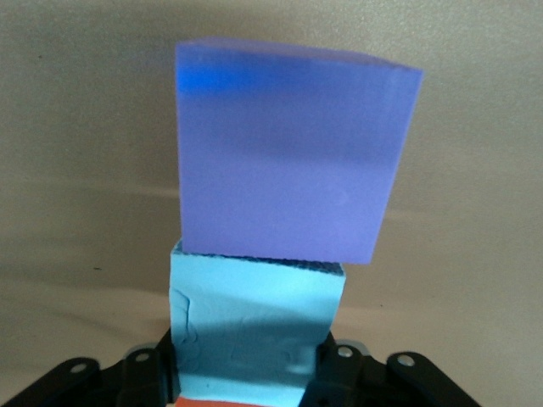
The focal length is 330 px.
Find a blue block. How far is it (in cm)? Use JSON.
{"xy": [251, 318], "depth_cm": 11.3}
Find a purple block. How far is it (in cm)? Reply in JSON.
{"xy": [293, 131], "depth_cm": 8.4}
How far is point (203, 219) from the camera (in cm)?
9.4
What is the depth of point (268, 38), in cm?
13.2
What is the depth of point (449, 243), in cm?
18.2
